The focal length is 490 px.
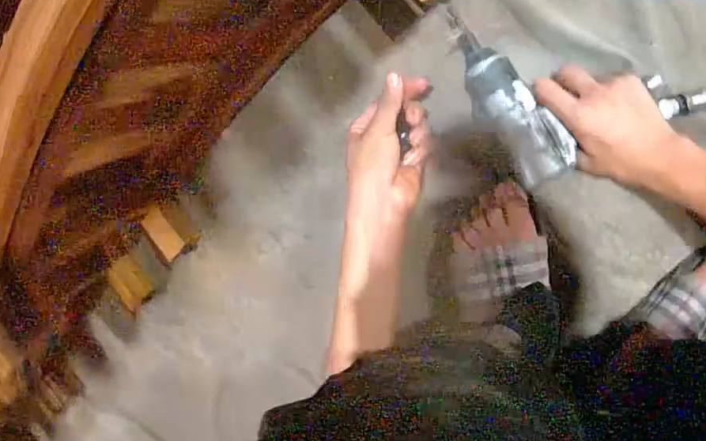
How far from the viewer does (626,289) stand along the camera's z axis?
18.95 inches

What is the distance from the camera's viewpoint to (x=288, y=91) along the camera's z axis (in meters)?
0.545

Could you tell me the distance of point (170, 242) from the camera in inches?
25.50

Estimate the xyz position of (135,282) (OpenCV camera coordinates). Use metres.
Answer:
(-0.338, 0.090, 0.692)

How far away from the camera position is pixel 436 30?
0.472 m

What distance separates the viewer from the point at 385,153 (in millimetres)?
414

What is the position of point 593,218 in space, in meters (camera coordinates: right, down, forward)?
(0.254, -0.002, 0.472)

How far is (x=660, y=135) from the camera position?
1.084ft

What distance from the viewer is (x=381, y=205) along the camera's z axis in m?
0.404

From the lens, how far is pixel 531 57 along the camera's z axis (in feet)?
1.434

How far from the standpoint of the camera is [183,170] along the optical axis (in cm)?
61.1
